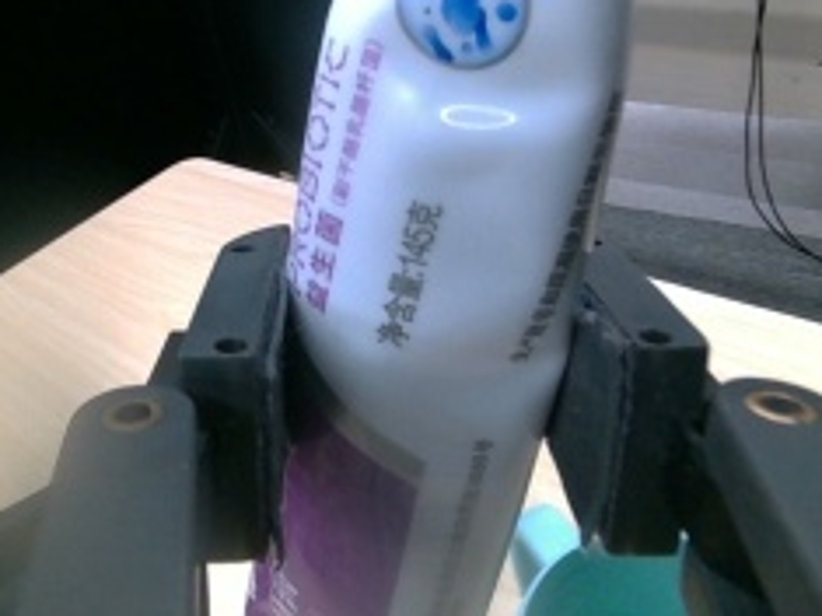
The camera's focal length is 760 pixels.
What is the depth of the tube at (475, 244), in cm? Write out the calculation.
Actual size ≈ 3.0 cm
Edges: (295, 217), (582, 260)
Size in pixels = sqrt((582 - 295)^2 + (260 - 217)^2) = 290 px
Depth = focal length * actual size / size in pixels = 760 * 3.0 / 290 = 7.9 cm
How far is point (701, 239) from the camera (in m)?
1.55
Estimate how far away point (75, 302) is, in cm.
59.2
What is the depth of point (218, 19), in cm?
157.7
